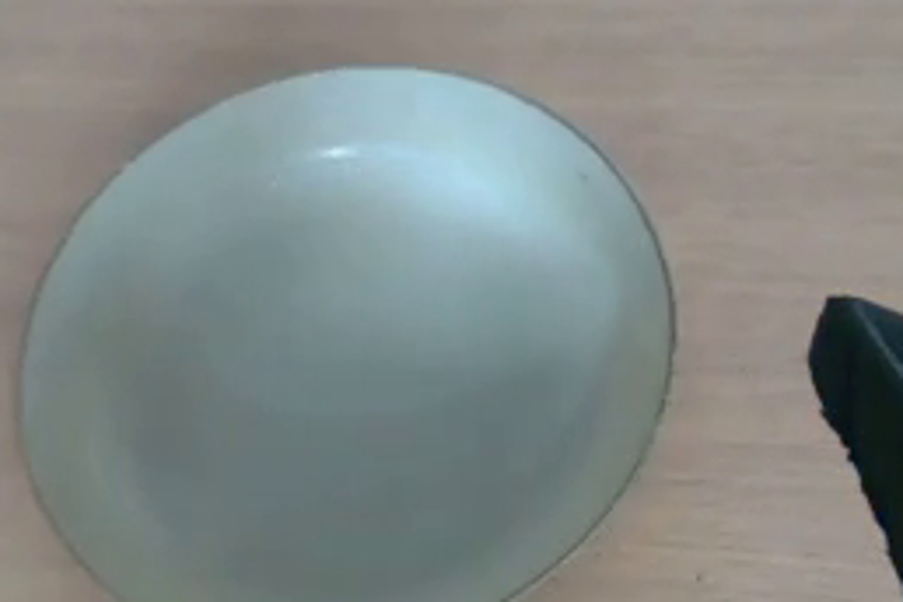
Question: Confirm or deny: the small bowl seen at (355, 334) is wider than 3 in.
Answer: yes

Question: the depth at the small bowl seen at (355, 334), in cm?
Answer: about 28.4 cm

